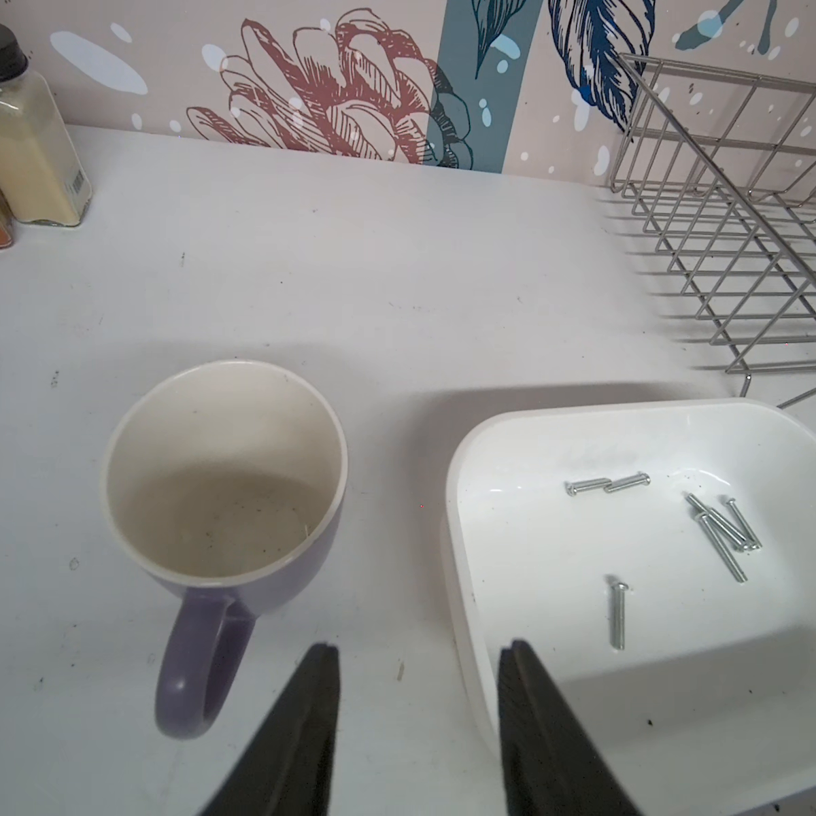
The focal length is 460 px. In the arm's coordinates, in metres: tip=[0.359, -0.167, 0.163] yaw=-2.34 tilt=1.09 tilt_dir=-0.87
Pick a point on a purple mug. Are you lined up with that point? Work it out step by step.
Purple mug: pixel (227, 451)
Where the gripper would land, going straight down: (358, 705)
Error right in the image ≈ -0.074 m
Error up in the image ≈ 0.092 m
Image right, in the arm's axes = (cos(yaw), sin(yaw)) = (cos(-2.34), sin(-2.34)) = (-0.696, -0.718)
Image up, in the arm's axes = (-sin(yaw), cos(yaw)) = (0.718, -0.696)
Move = error right × image right + error up × image up = -0.074 × (-0.696, -0.718) + 0.092 × (0.718, -0.696) = (0.118, -0.011) m
Goal = tip + move = (0.359, -0.167) + (0.118, -0.011) = (0.477, -0.178) m
Distance to move = √(0.118² + (-0.011)²) = 0.119 m
Lined up (within 0.02 m)? 0.119 ≥ 0.02, so no
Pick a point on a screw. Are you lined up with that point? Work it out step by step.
Screw: pixel (617, 585)
Where the gripper would land, going straight down: (358, 705)
Error right in the image ≈ 0.147 m
Error up in the image ≈ 0.057 m
Image right, in the arm's axes = (cos(yaw), sin(yaw)) = (cos(-2.34), sin(-2.34)) = (-0.696, -0.718)
Image up, in the arm's axes = (-sin(yaw), cos(yaw)) = (0.718, -0.696)
Move = error right × image right + error up × image up = 0.147 × (-0.696, -0.718) + 0.057 × (0.718, -0.696) = (-0.061, -0.145) m
Goal = tip + move = (0.359, -0.167) + (-0.061, -0.145) = (0.298, -0.312) m
Distance to move = √((-0.061)² + (-0.145)²) = 0.157 m
Lined up (within 0.02 m)? 0.157 ≥ 0.02, so no
